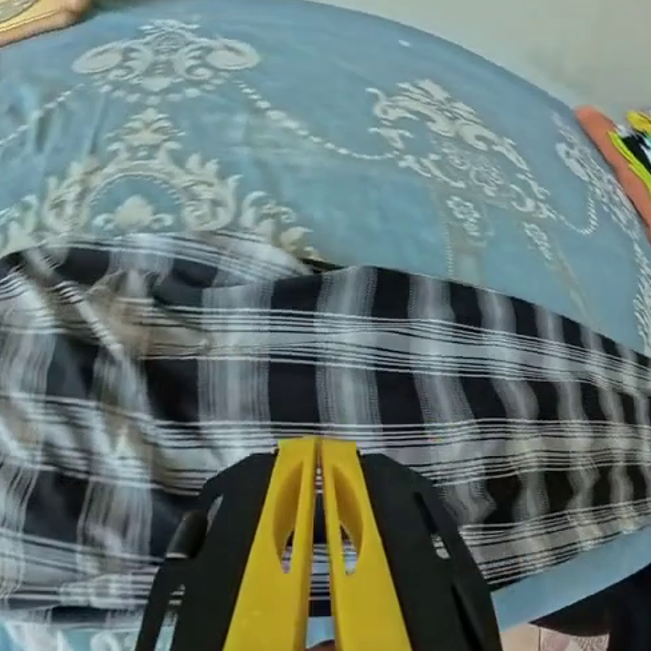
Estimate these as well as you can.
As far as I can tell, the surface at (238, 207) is three hundred ninety-four millimetres from the camera.
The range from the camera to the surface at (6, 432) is two hundred eighteen millimetres.
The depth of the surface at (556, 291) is four hundred ninety millimetres.
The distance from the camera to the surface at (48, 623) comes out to one hundred fifty-nine millimetres.
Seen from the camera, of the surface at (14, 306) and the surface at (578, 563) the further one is the surface at (578, 563).
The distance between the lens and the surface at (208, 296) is three hundred fifteen millimetres.
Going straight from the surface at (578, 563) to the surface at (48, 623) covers five hundred twenty-two millimetres.
